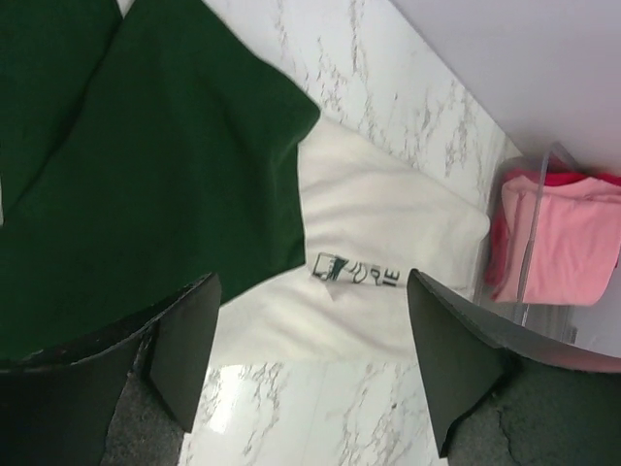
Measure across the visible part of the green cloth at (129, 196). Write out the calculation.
True size ~ 17.6 cm
Edge pixels: (55, 153), (267, 278)
Apparent size = sqrt((267 - 55)**2 + (278 - 153)**2) = 246 px
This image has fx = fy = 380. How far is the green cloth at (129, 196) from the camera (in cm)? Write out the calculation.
Depth = focal length * true size / apparent size = 380 * 17.6 / 246 = 27.2 cm
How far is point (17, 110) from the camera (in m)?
0.215
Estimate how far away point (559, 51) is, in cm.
43.9
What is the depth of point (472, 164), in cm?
60.1
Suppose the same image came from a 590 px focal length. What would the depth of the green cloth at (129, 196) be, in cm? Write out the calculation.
Depth = focal length * true size / apparent size = 590 * 17.6 / 246 = 42.2 cm
